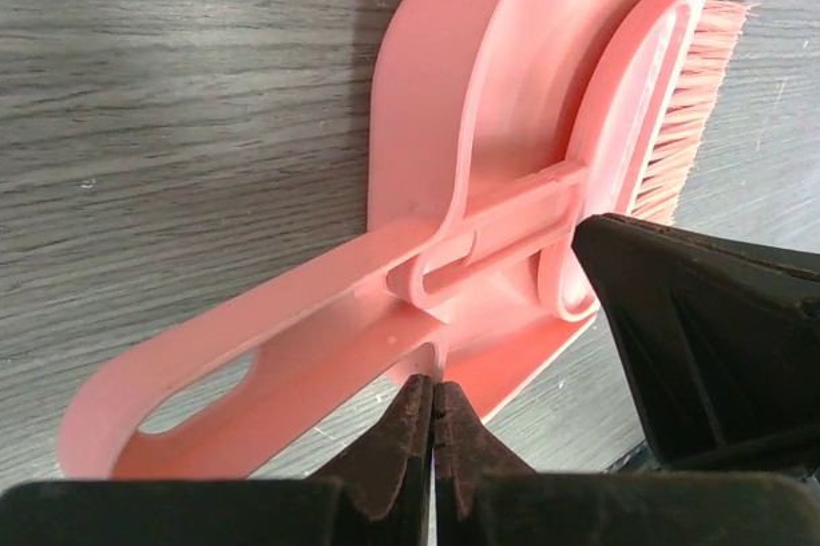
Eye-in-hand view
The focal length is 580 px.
Would a left-to-right scan of this photo reach the pink dustpan at pixel x=525, y=82 before the thin pink handle at pixel x=328, y=329? Answer: no
Would the thin pink handle at pixel x=328, y=329 have to move rightward in the image to sit directly above or below the pink dustpan at pixel x=525, y=82? Answer: yes
